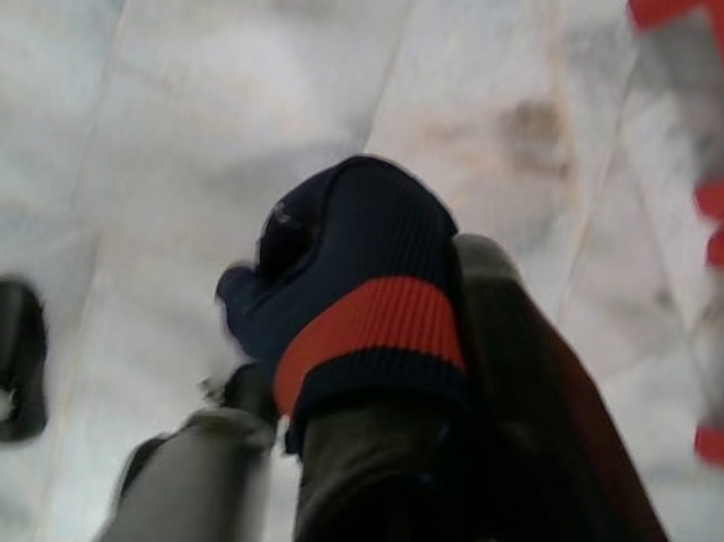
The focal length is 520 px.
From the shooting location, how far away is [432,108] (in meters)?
0.668

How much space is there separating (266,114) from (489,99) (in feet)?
0.950

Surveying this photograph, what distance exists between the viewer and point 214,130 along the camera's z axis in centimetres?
61.2

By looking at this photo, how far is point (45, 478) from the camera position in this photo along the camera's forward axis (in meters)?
0.598

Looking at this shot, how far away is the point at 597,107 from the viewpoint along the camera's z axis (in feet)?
2.334

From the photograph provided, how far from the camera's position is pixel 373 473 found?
0.067 meters

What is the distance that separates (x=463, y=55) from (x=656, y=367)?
0.510m

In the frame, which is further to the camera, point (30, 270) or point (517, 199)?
point (517, 199)

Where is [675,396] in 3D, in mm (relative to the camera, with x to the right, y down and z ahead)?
(450, 180, 755)

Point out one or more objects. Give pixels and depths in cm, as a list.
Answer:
- dark blue knitted cloth [367,284]: 6.9 cm

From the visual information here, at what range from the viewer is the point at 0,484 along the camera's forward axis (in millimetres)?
589

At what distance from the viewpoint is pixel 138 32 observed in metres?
0.593

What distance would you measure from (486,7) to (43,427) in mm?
753

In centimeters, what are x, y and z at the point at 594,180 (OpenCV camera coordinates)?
(31.7, -12.4, 71.4)

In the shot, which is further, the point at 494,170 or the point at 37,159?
the point at 494,170

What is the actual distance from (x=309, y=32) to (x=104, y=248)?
0.356 metres

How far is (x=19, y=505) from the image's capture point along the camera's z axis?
595 mm
